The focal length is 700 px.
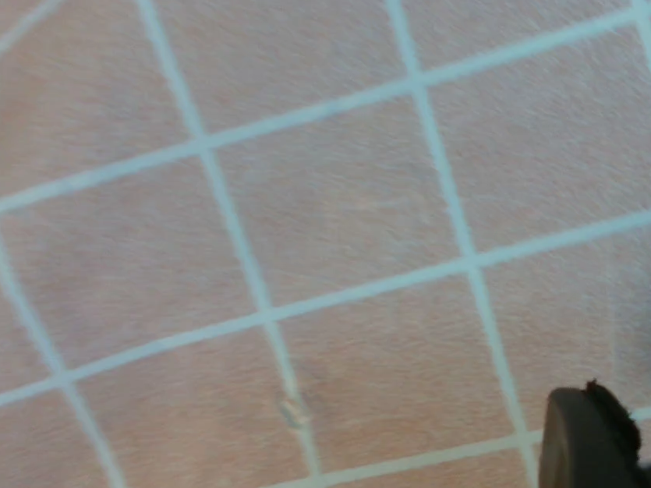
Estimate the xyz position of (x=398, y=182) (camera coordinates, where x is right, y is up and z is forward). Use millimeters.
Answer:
(15, 13, 146)

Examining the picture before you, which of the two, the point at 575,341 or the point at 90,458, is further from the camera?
the point at 90,458

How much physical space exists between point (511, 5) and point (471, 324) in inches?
2.54

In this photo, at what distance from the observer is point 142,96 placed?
0.495 ft

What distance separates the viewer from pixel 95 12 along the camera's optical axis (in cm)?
15.0

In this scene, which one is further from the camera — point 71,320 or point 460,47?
point 71,320

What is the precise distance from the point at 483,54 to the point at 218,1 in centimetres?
5.5

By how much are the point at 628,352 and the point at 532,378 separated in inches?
0.79

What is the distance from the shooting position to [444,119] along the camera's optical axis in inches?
5.61

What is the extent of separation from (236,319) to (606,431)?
8.3 cm

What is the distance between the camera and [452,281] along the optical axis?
0.479 feet

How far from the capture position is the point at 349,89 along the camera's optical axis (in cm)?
14.5

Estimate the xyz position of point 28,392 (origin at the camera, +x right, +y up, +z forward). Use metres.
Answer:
(-0.067, -0.034, 0.164)

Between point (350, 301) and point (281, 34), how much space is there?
0.057 meters

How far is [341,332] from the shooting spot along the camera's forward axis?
5.95 inches

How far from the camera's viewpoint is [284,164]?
0.489 ft

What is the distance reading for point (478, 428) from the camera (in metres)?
0.148

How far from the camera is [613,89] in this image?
0.448ft

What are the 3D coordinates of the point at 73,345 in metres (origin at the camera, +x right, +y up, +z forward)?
(-0.056, -0.023, 0.161)

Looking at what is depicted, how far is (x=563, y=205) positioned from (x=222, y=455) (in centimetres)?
9.2
